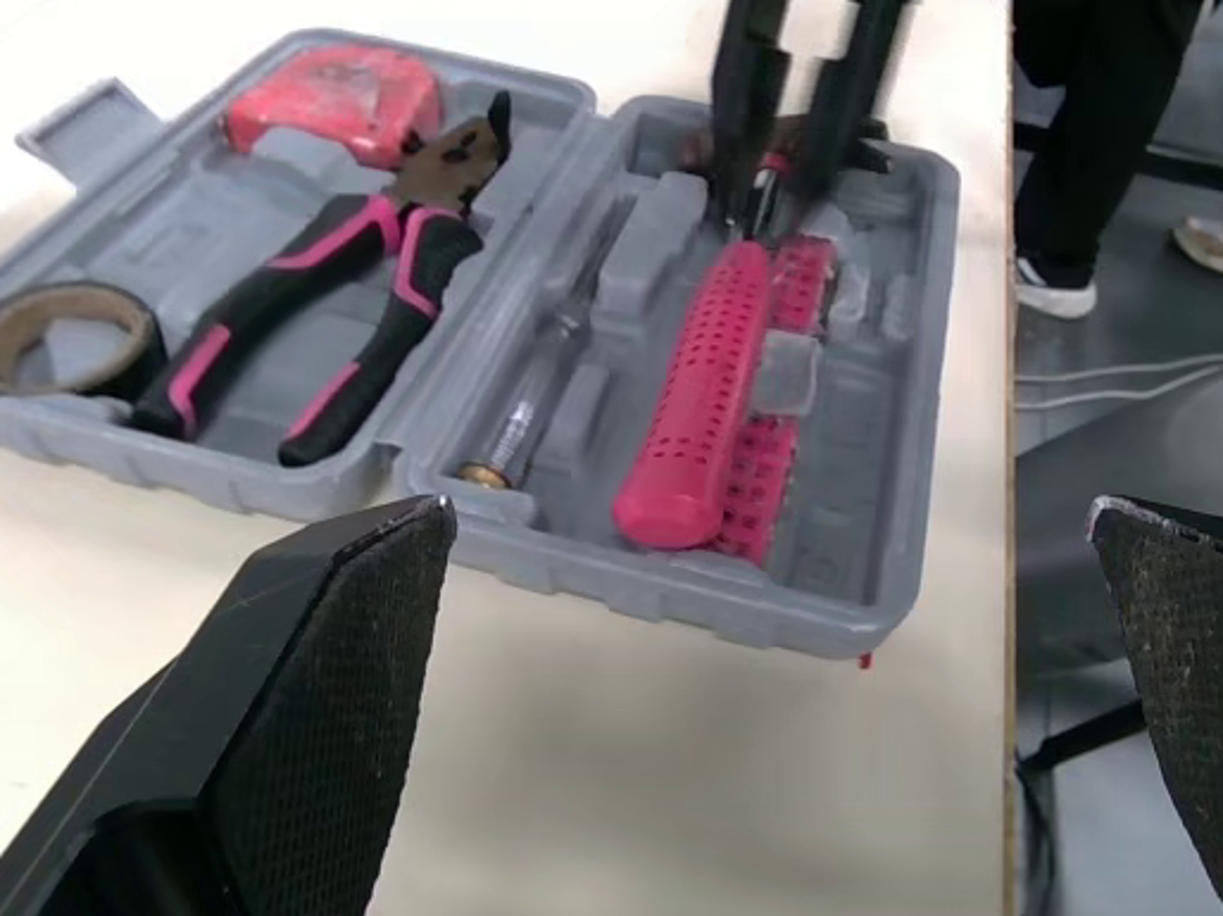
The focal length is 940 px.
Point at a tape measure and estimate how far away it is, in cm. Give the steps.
Pixel: (327, 89)
Opposite edges: (248, 90), (441, 116)
Size in the image = sqrt((441 - 248)^2 + (116 - 90)^2) = 195 px
Real size: about 6.4 cm
Depth = focal length * real size / size in the image = 940 * 6.4 / 195 = 30.9 cm
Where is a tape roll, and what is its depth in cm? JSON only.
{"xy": [55, 331], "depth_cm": 24.1}
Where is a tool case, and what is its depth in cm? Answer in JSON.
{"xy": [636, 576], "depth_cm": 20.0}
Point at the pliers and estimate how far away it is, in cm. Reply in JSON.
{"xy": [408, 293], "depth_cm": 25.4}
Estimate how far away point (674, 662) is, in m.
0.20
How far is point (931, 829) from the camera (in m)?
0.19
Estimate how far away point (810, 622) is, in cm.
19.6
